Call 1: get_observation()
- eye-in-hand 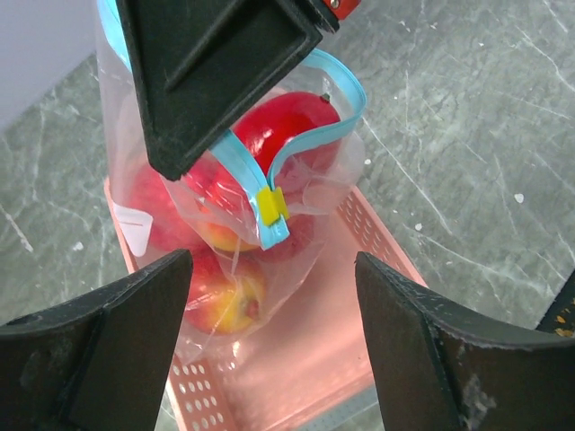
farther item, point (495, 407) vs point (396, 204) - point (396, 204)
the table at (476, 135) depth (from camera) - 0.395 m
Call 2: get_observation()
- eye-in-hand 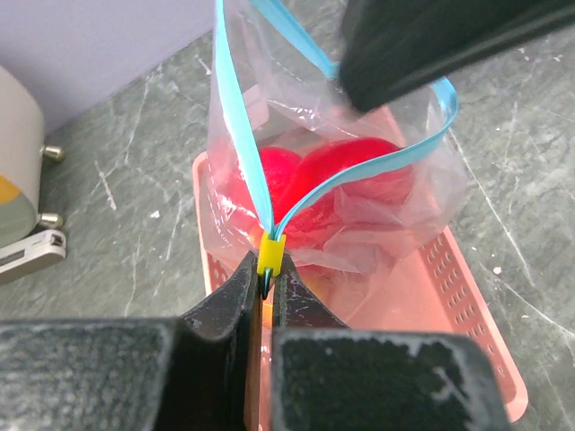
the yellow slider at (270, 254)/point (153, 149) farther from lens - point (153, 149)
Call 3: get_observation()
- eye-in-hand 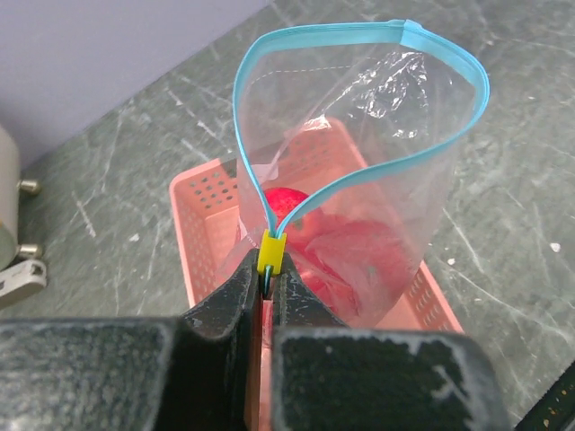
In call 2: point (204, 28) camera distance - 0.600 m
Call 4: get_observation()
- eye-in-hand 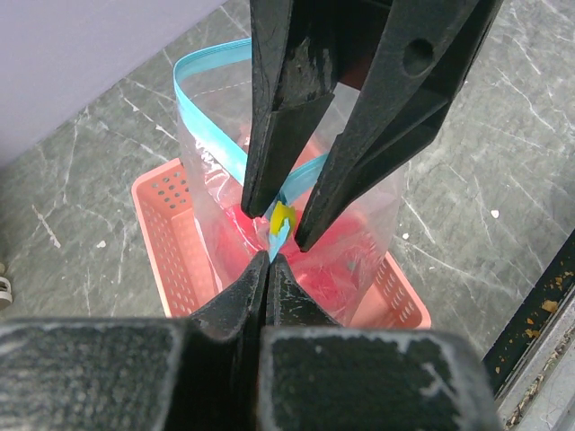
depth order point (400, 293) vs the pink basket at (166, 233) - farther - the pink basket at (166, 233)
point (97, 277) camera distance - 0.454 m
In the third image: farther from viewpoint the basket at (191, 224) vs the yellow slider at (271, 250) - the basket
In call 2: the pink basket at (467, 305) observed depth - 0.275 m
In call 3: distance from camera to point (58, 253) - 0.489 m
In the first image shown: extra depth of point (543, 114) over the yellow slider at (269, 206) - 0.248 m
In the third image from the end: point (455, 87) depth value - 0.444 m
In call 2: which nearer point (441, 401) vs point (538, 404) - point (441, 401)
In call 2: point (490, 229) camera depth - 0.358 m
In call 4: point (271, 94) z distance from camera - 0.119 m
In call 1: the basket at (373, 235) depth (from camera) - 0.308 m
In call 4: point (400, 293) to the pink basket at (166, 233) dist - 0.276 m
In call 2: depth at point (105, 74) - 0.563 m
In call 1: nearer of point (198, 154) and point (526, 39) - point (198, 154)
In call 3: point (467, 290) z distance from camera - 0.364 m
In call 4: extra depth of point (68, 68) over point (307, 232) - 0.439 m
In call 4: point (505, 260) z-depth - 0.381 m
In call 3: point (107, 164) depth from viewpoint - 0.556 m
